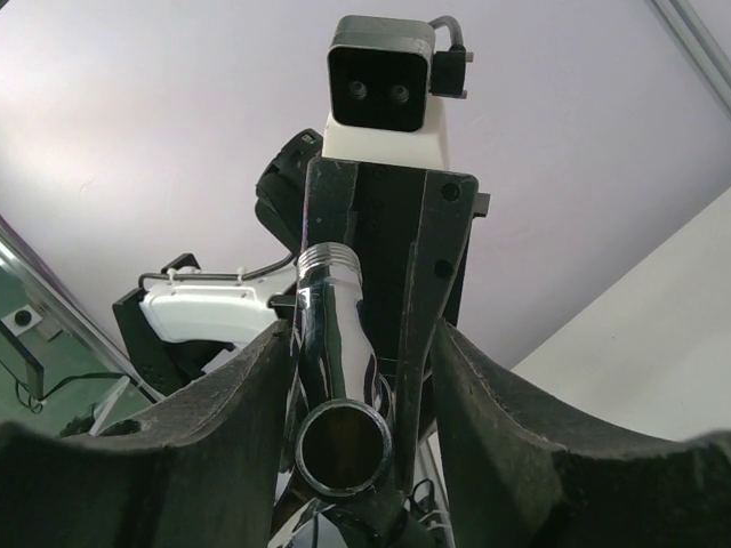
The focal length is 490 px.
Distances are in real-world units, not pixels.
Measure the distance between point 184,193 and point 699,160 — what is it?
837mm

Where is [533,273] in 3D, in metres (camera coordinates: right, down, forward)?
(0.281, -0.001, 0.822)

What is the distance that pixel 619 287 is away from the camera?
2.442 ft

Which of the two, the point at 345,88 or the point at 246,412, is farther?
the point at 345,88

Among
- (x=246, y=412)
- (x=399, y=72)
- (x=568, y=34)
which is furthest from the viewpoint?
(x=568, y=34)

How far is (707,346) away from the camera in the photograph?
0.52m

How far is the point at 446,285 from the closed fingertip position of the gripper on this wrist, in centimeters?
4.9

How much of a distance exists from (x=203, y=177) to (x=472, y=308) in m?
0.49

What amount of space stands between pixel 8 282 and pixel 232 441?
91.2 centimetres

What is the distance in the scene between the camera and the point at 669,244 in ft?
2.42

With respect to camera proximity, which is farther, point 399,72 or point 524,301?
point 524,301

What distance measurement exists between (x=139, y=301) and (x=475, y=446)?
431 mm

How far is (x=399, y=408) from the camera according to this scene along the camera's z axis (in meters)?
0.16

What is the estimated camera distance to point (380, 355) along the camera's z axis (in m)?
0.21

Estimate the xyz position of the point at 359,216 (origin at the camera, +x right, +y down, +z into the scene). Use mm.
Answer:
(-3, -25, 212)

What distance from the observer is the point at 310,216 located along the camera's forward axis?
19.9 centimetres

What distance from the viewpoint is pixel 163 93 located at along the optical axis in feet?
2.48

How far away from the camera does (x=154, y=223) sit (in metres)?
0.79

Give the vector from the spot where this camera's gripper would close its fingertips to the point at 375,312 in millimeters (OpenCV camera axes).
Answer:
(5, 0, 64)

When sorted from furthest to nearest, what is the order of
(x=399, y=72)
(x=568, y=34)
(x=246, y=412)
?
(x=568, y=34) > (x=399, y=72) > (x=246, y=412)

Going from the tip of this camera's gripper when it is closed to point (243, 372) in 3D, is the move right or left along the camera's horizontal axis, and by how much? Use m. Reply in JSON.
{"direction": "left", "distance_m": 0.024}

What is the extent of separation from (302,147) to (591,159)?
65.3 centimetres

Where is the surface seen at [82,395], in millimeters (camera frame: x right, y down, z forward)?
(-479, 206, 829)

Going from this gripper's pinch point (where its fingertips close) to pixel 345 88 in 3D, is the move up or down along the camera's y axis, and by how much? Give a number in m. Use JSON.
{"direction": "up", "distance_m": 0.095}

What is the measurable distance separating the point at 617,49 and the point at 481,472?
0.87m

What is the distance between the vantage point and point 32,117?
75.7 cm

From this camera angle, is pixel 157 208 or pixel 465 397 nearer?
pixel 465 397
